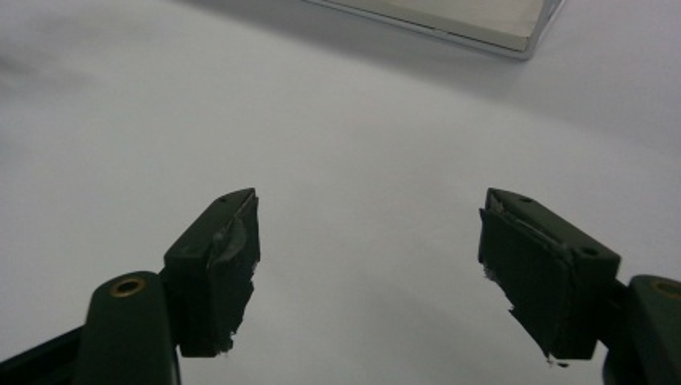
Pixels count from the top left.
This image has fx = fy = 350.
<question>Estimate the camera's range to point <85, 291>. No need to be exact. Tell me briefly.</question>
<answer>That's 174 millimeters.</answer>
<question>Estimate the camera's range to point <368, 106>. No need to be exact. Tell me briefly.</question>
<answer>That's 217 millimeters.</answer>
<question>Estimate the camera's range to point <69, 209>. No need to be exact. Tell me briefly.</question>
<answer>That's 203 millimeters.</answer>
